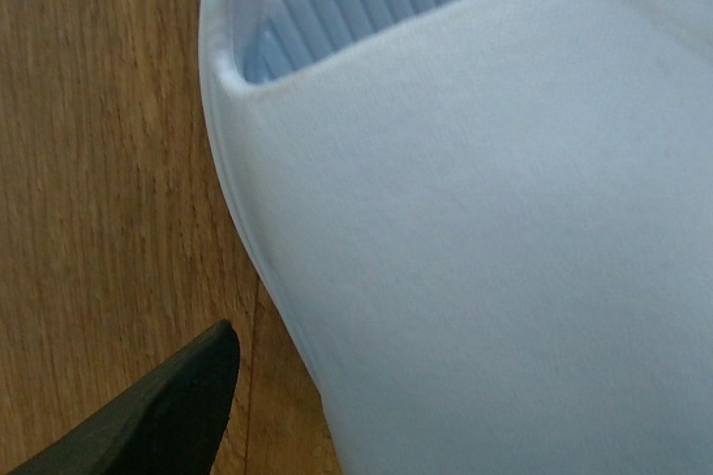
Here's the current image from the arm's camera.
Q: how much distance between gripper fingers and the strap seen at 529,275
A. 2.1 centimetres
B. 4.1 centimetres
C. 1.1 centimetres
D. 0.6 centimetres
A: B.
